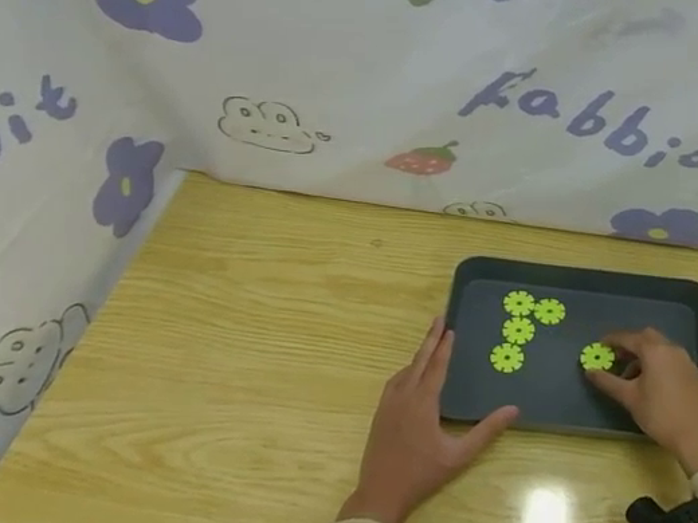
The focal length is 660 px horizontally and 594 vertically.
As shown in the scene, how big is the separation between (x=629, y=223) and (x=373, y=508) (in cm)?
38.7

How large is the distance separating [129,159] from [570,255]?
46.2cm

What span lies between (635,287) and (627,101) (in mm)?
253

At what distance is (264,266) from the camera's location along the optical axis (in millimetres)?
759

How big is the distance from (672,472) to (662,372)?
11.6 cm

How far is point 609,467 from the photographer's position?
567 mm

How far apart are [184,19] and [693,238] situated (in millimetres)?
534

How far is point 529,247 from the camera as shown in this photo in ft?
2.320

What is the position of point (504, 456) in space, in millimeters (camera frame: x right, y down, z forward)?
(138, 197, 603)

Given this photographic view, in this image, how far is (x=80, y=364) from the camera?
72.8cm

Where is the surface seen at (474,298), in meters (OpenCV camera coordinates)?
(0.127, 0.045, 0.688)

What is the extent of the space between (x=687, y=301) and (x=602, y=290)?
0.093 meters

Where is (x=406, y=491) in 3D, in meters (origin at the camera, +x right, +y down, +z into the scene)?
(0.049, 0.204, 0.562)

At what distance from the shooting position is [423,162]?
66.8 cm

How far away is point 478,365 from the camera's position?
25.68 inches

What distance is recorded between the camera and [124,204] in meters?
0.768

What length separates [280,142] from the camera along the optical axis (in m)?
0.716

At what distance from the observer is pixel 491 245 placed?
72.0 cm
